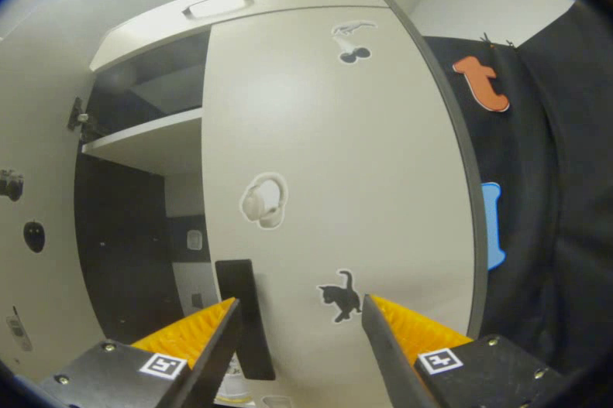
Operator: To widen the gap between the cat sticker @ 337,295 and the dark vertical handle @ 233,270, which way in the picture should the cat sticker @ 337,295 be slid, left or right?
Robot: right
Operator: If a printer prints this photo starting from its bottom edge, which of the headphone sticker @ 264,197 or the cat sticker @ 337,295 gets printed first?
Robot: the cat sticker
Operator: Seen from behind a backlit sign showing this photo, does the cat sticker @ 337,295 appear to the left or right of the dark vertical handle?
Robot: left
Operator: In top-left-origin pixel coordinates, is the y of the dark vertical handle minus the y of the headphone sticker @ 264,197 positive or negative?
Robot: positive
